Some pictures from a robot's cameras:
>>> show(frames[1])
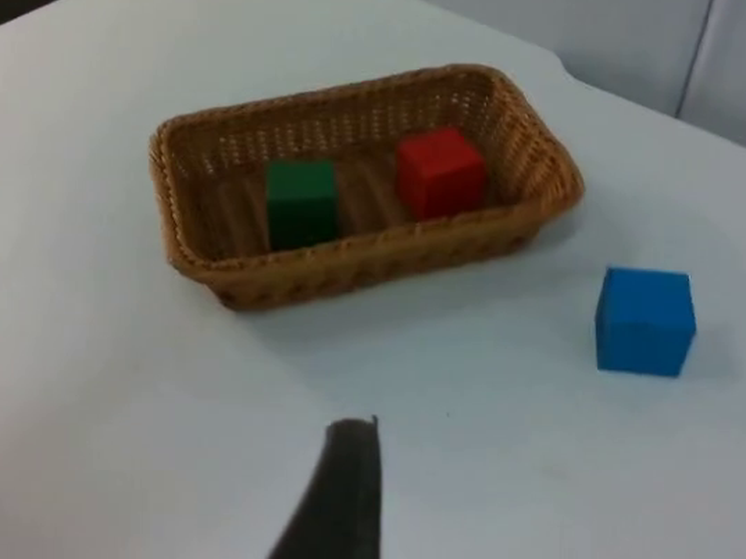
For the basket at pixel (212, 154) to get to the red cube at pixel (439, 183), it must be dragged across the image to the right.
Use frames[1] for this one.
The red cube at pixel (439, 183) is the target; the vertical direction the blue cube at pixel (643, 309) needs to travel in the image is up.
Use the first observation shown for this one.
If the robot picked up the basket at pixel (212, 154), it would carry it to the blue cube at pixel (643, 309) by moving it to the right in the frame.
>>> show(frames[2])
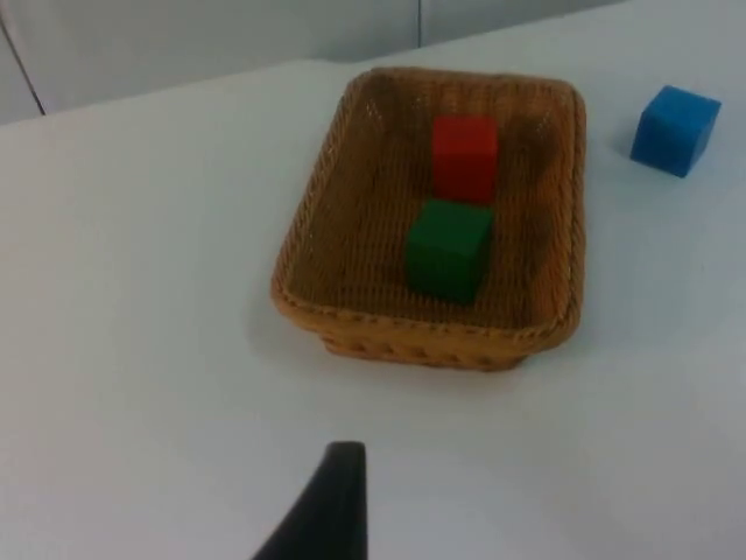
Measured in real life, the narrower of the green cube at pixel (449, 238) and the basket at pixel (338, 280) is the green cube.
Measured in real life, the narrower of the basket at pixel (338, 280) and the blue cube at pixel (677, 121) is the blue cube.
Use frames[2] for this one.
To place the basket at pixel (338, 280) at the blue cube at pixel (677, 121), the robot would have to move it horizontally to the right in the image.
